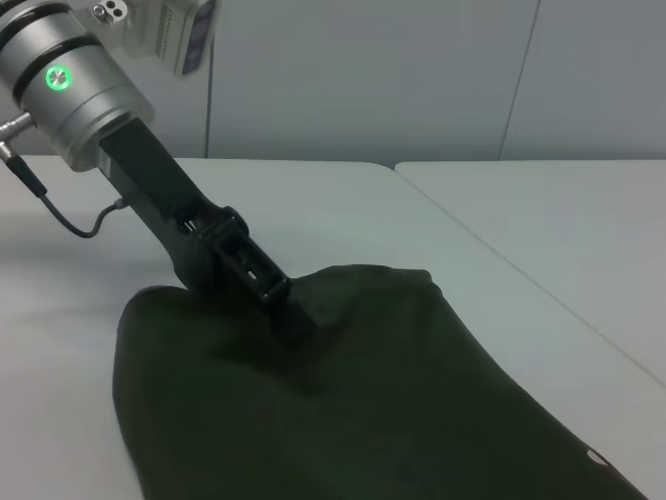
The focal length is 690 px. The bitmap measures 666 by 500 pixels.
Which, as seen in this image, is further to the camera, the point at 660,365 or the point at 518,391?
the point at 660,365

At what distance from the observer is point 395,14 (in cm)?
80.5

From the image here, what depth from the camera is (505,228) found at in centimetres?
69.6

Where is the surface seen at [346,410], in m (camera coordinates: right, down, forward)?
(0.007, 0.089, 0.388)

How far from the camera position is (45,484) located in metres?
0.33

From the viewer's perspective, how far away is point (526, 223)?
28.14 inches

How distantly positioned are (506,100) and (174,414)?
2.261 feet

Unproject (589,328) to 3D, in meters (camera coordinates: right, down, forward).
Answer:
(0.194, 0.060, 0.530)

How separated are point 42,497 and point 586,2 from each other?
83.3cm

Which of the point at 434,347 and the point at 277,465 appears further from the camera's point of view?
the point at 434,347

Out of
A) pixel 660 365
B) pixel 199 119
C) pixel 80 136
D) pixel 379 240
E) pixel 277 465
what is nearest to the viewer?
pixel 277 465

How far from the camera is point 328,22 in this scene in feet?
2.57

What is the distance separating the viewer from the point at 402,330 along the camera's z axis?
0.47 m

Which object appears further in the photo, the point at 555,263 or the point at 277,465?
the point at 555,263

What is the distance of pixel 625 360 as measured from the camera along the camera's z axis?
0.49 meters

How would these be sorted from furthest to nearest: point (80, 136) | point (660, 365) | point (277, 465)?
point (660, 365)
point (80, 136)
point (277, 465)

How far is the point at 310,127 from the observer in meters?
0.84

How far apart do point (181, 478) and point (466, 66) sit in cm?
67.8

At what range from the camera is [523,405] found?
0.41 meters

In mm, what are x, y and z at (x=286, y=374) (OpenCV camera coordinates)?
(-27, 74, 410)

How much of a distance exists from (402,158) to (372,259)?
0.34m

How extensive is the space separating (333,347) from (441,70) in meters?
0.52

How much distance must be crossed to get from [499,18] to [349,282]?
493 millimetres
